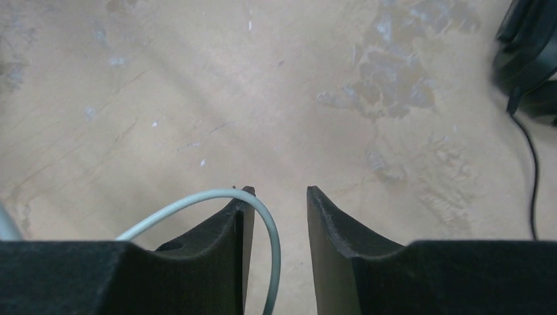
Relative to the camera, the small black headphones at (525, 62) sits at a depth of 8.5 inches.
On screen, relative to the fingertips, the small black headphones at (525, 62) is higher.
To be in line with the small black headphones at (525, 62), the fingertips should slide 7.4 inches right.
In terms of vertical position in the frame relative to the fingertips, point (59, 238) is further down.
